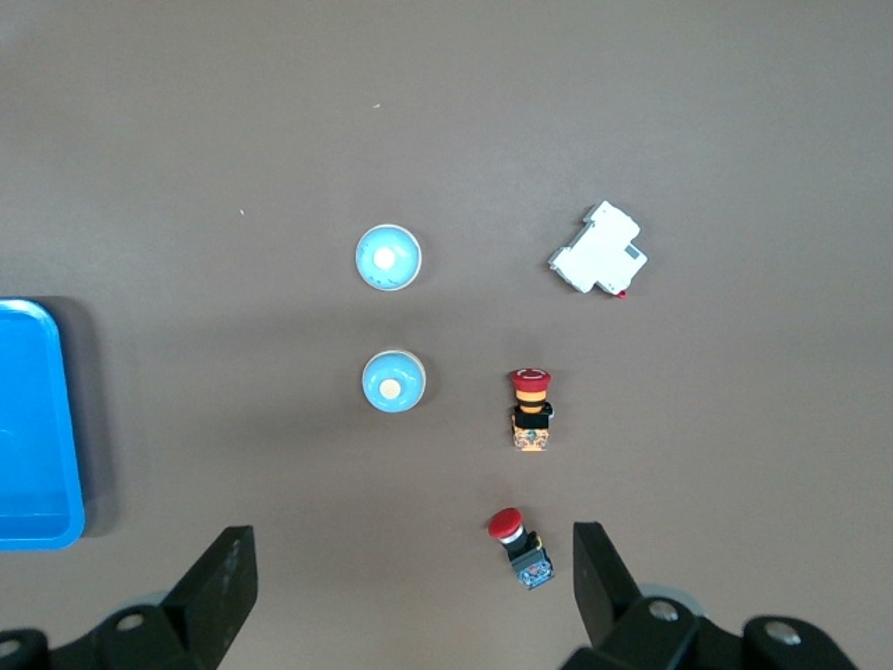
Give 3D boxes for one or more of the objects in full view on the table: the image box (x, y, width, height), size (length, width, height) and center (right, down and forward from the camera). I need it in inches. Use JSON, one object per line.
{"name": "blue round cap", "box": [356, 225, 65, 65], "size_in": [2.3, 2.3, 1.4], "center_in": [-2.1, -2.9, 20.2]}
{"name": "blue round cap", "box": [363, 350, 63, 63], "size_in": [2.3, 2.2, 1.5], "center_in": [-2.0, 1.7, 20.9]}
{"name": "toy figurine", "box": [511, 368, 43, 84], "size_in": [3.2, 1.5, 1.3], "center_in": [3.3, 2.9, 21.1]}
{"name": "toy figurine", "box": [488, 508, 66, 82], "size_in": [3.1, 1.5, 1.1], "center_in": [3.1, 8.6, 22.0]}

